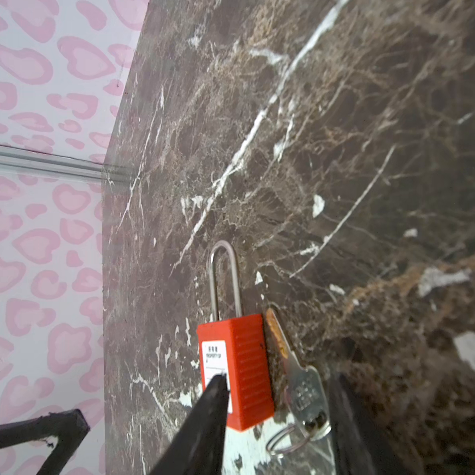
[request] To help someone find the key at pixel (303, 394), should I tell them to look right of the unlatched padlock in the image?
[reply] yes
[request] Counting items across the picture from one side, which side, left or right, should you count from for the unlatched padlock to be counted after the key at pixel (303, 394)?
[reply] right
